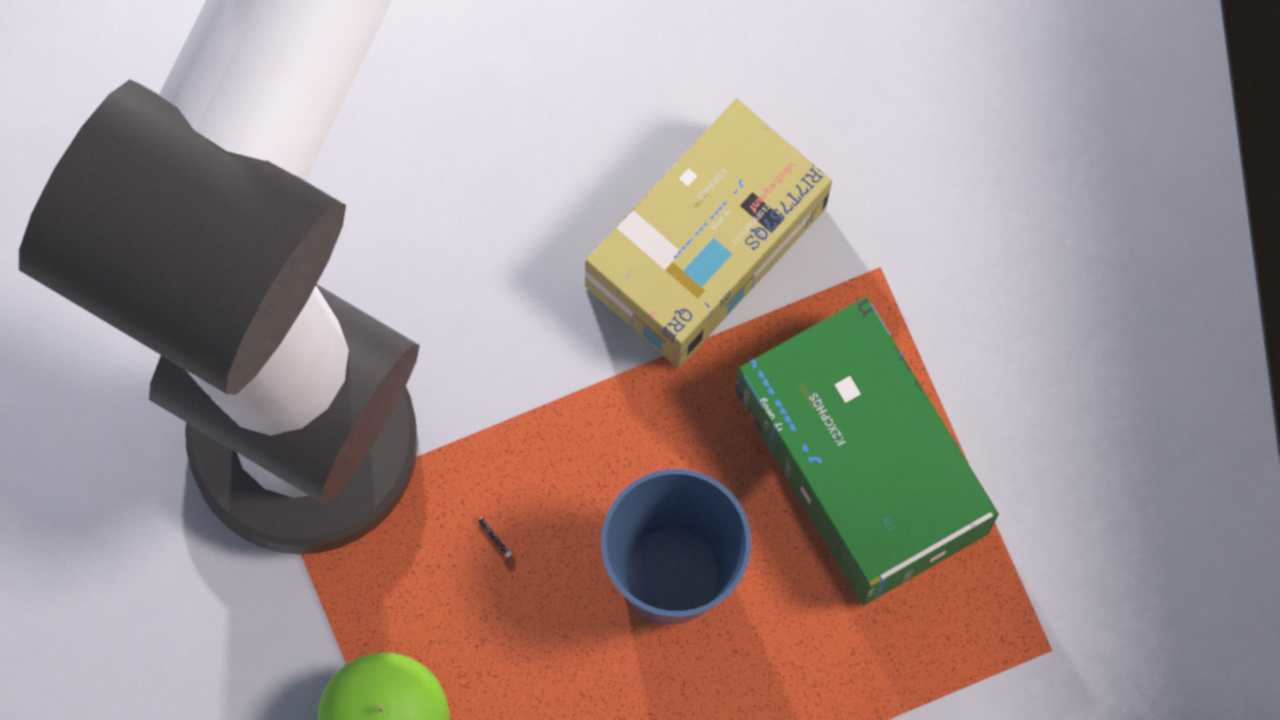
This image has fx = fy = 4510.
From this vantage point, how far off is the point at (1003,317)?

roughly 275 cm

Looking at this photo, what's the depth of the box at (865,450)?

roughly 266 cm

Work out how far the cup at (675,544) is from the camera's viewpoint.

roughly 271 cm

